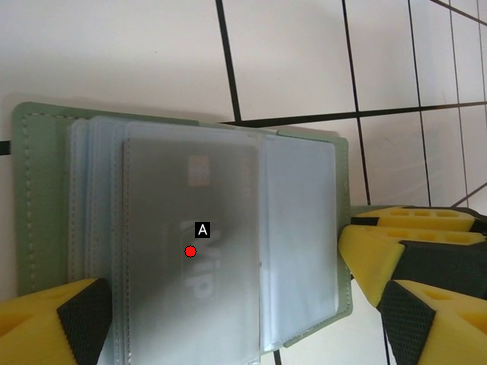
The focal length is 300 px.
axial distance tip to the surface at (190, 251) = 0.019 meters
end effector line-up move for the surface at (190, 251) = 0.020 meters left and 0.001 meters up
